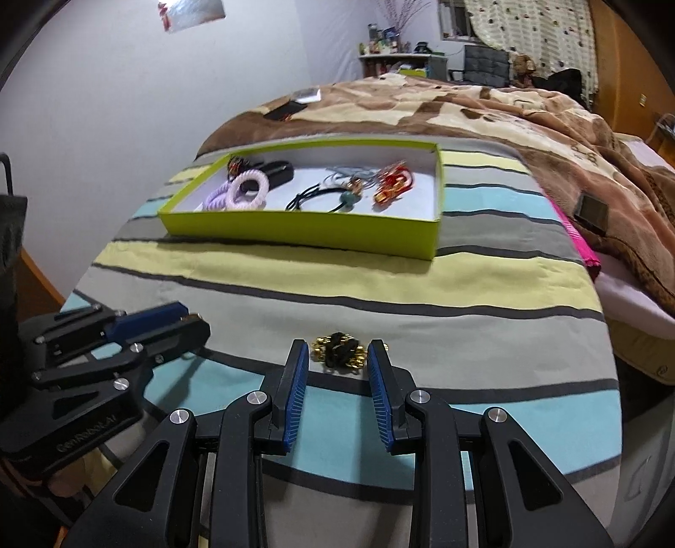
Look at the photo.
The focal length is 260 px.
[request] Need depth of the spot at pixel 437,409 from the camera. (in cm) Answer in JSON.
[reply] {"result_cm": 7.0}
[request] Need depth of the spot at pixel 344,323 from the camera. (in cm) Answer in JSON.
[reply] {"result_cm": 14.7}
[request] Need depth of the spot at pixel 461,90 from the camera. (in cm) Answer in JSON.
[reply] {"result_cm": 82.9}
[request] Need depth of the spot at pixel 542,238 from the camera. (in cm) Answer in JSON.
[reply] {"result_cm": 16.2}
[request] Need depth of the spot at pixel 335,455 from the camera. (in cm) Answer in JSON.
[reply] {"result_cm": 10.0}
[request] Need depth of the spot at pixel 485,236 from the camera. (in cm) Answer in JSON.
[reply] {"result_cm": 17.3}
